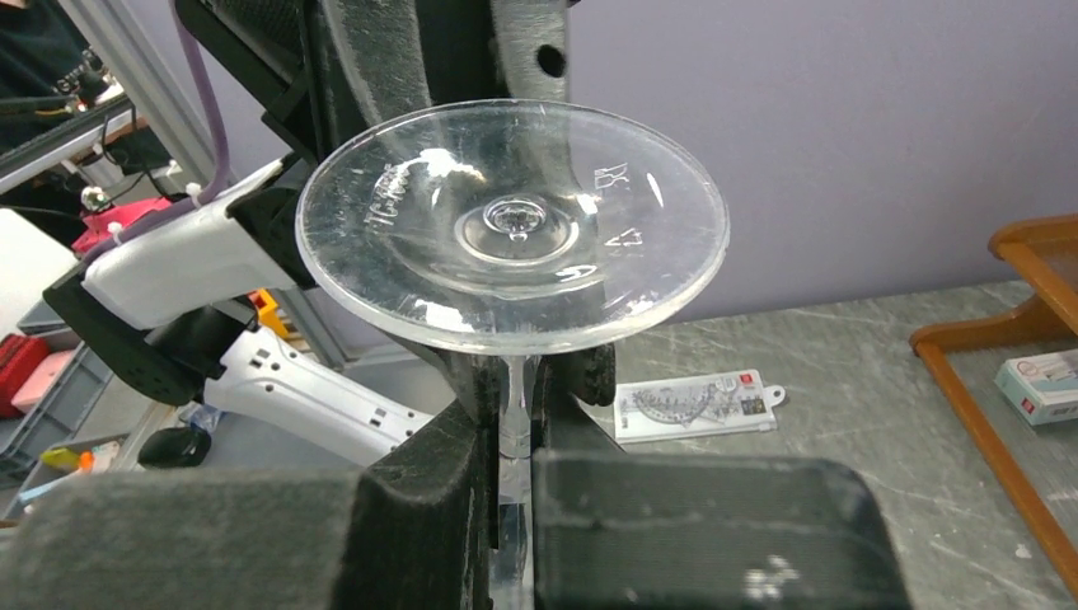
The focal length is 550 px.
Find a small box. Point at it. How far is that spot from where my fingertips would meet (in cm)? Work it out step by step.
Where the fingertips would meet: pixel (527, 371), depth ≈ 14.9 cm
Small box: pixel (1039, 378), depth ≈ 52.7 cm
Ahead = object depth − fingertip depth = 52.7 − 14.9 = 37.8 cm
Right of the fingertips ≈ 48.0 cm
Down from the fingertips ≈ 5.4 cm
Straight-line distance = √(ahead² + right² + down²) = √(37.8² + 48.0² + 5.4²) = 61.3 cm
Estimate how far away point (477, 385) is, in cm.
11.1
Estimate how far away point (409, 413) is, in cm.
48.5
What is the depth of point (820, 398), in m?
0.615
